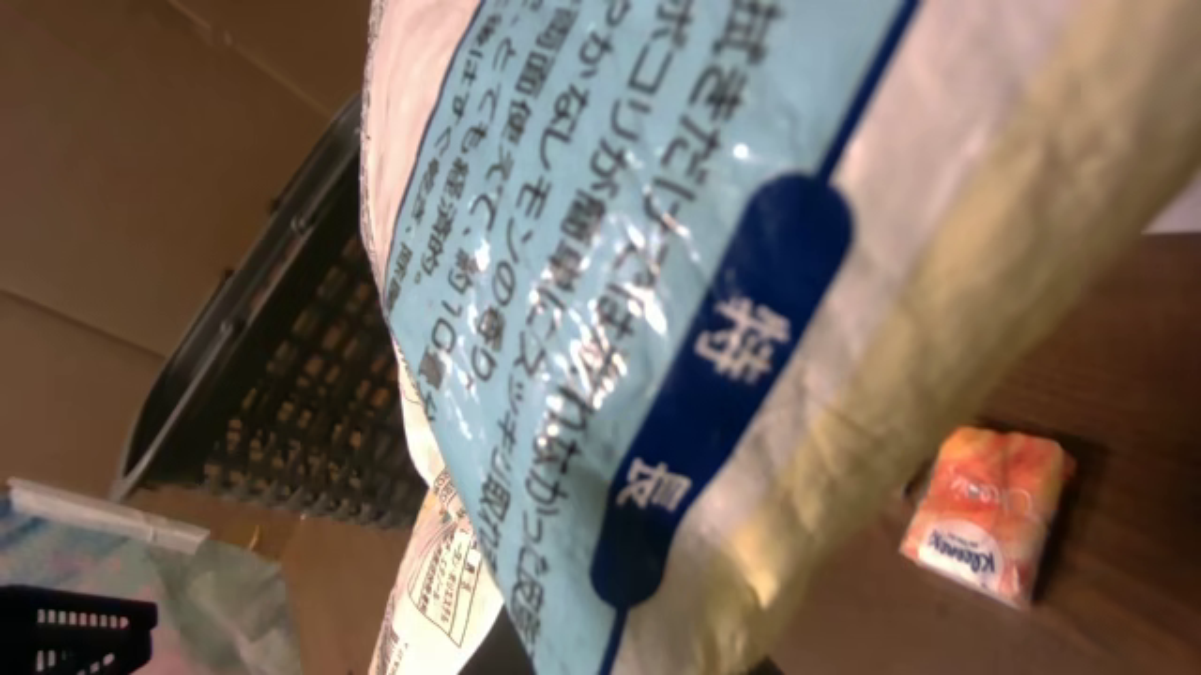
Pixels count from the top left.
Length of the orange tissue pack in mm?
I'd guess 75 millimetres.
